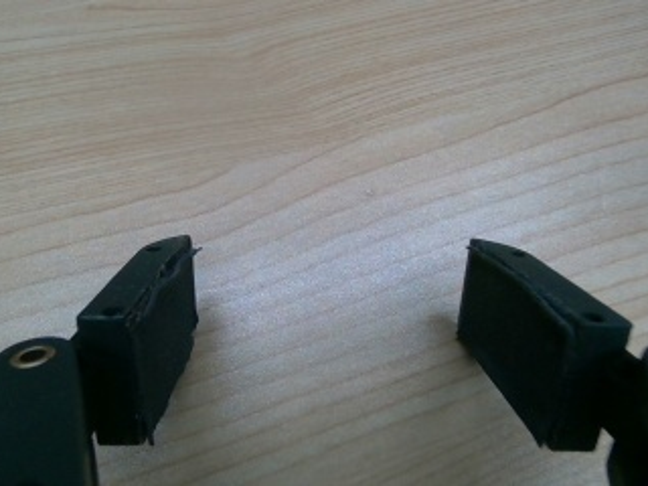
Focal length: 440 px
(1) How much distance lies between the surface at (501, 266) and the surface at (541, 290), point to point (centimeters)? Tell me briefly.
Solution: roughly 1.0 cm
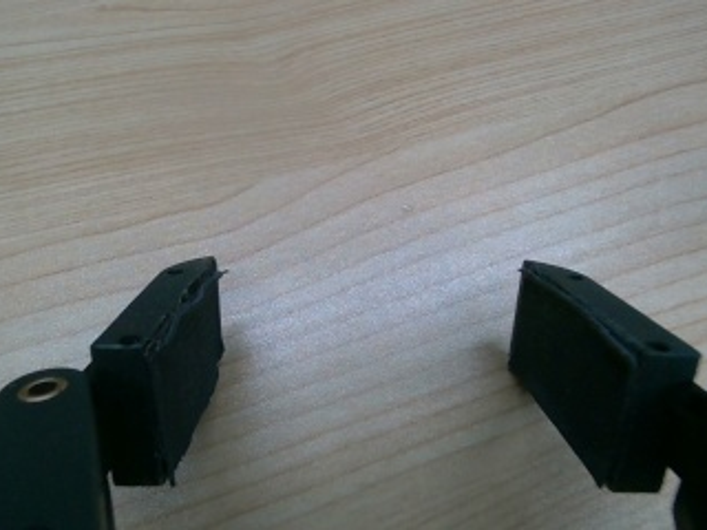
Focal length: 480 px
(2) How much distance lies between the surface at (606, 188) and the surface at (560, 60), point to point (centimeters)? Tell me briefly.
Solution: roughly 5.3 cm
